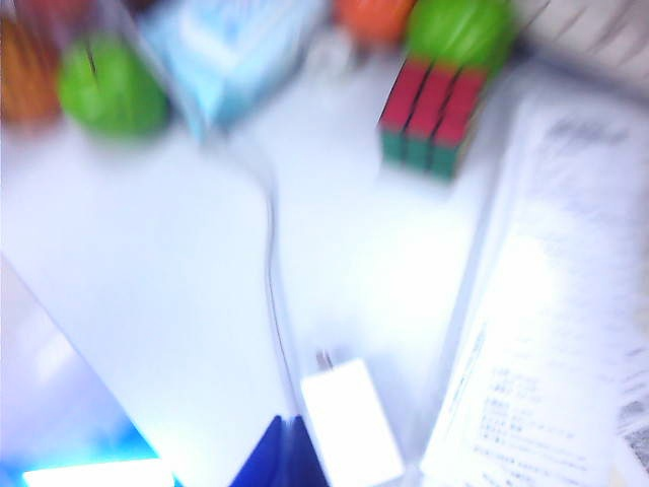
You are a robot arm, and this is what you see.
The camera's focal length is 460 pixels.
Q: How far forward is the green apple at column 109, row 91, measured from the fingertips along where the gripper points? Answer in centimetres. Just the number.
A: 29.3
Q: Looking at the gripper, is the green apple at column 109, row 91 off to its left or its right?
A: left
